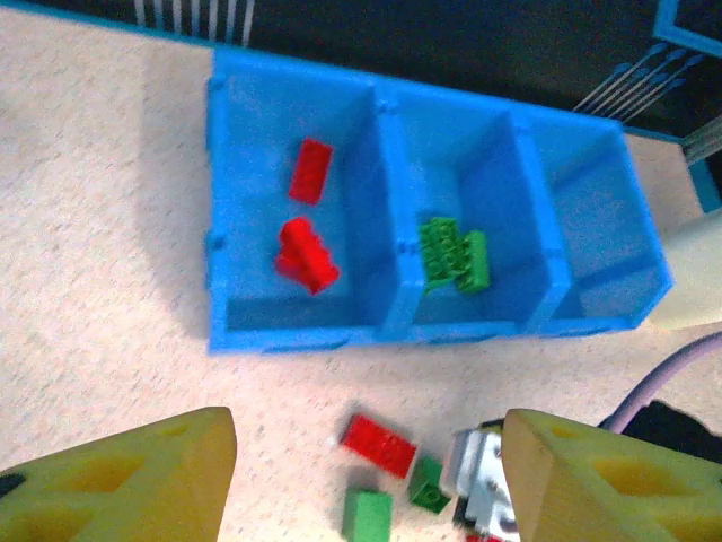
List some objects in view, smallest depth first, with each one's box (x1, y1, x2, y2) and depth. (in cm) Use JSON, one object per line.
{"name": "green block", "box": [342, 489, 393, 542], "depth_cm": 35.7}
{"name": "red block", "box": [275, 217, 340, 295], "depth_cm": 38.0}
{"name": "red block", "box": [342, 414, 416, 479], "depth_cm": 39.0}
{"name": "red block", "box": [289, 139, 333, 206], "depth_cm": 45.4}
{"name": "green block", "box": [420, 217, 466, 292], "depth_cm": 46.0}
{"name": "green block", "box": [457, 230, 491, 294], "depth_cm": 46.5}
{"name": "white cylindrical object", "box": [649, 209, 722, 330], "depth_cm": 51.0}
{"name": "blue plastic bin", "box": [206, 49, 669, 352], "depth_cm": 58.7}

